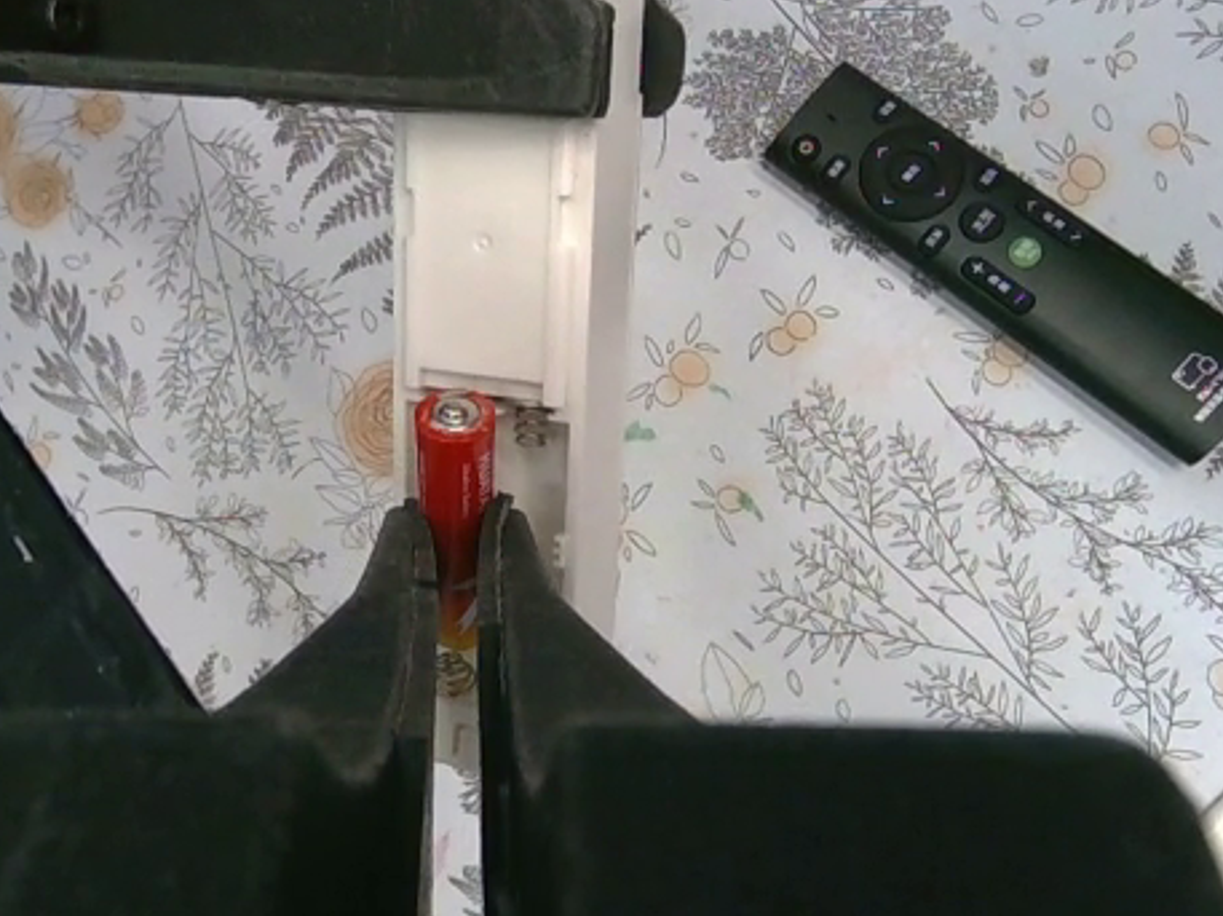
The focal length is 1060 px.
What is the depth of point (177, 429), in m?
0.375
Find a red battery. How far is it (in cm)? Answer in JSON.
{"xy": [453, 424], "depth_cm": 13.1}
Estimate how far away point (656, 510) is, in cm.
33.0
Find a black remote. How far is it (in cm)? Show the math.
Pixel: (1178, 370)
Opposite edges: (987, 316), (1060, 207)
Span in pixels = √((1060 − 987)² + (316 − 207)²) = 131 px
Physical span ≈ 3.7 cm
Distance from the camera = focal length × physical span / span in pixels = 1060 × 3.7 / 131 = 29.9 cm
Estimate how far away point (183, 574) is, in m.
0.365
